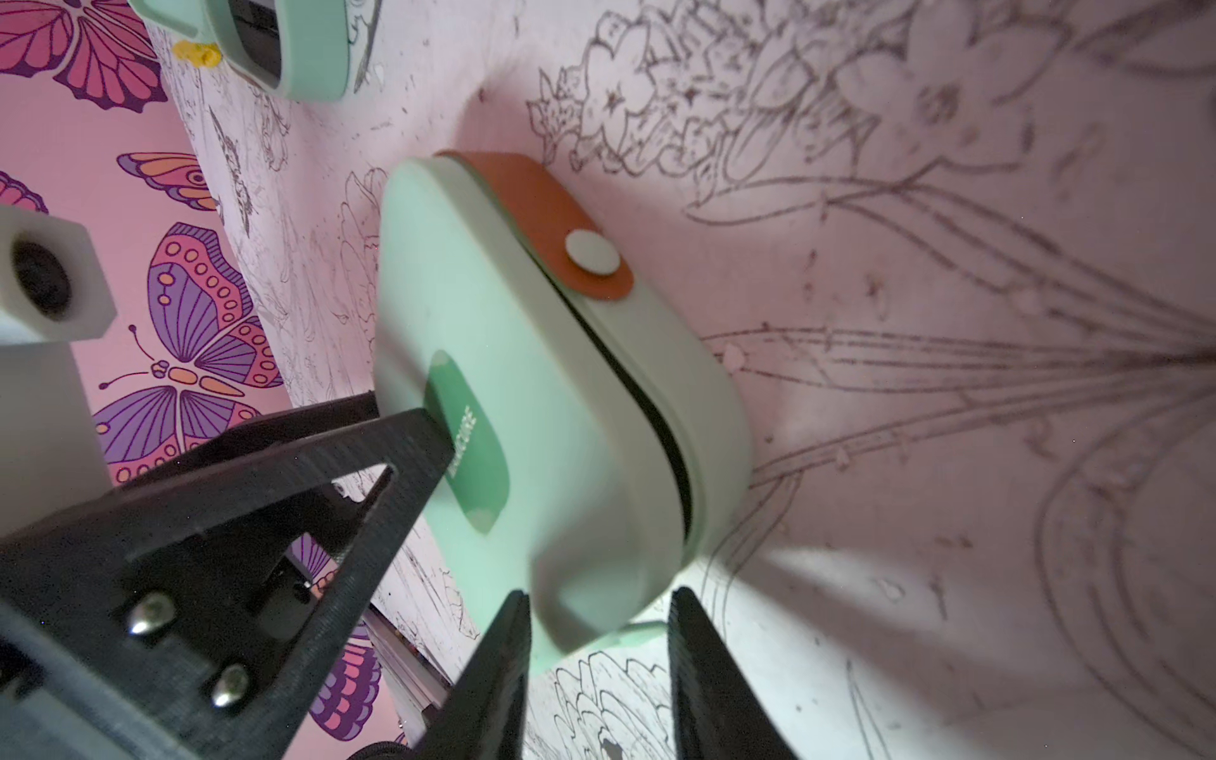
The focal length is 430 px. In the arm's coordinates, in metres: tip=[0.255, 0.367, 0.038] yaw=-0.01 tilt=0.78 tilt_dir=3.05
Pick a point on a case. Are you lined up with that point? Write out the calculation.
Case: at (539, 368)
Spot straight below the gripper: (601, 614)
Offset right in the image ≈ -0.014 m
Offset up in the image ≈ 0.053 m
Image right, in the arm's axes = (cos(yaw), sin(yaw)) = (cos(-0.01), sin(-0.01)) = (1.000, -0.010)
Image up, in the arm's axes = (-sin(yaw), cos(yaw)) = (0.010, 1.000)
Move = offset right × image right + offset up × image up = -0.014 × (1.000, -0.010) + 0.053 × (0.010, 1.000) = (-0.013, 0.053) m
New position = tip + move = (0.255, 0.367) + (-0.013, 0.053) = (0.242, 0.420) m
Length of the move = √((-0.013)² + 0.053²) = 0.055 m
Lined up (within 0.02 m)? 0.055 ≥ 0.02, so no
